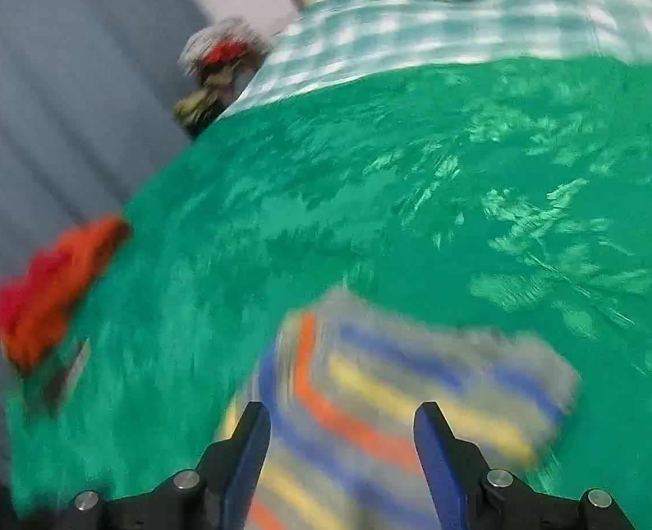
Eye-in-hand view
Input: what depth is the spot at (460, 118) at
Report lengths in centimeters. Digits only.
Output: 43.8
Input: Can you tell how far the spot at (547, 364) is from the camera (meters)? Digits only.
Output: 0.158
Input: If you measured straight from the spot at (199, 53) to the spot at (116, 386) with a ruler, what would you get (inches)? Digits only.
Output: 79.5
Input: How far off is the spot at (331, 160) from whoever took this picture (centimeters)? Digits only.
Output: 49.7
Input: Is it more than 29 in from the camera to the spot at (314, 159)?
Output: No.
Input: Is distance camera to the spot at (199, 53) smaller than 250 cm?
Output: Yes.
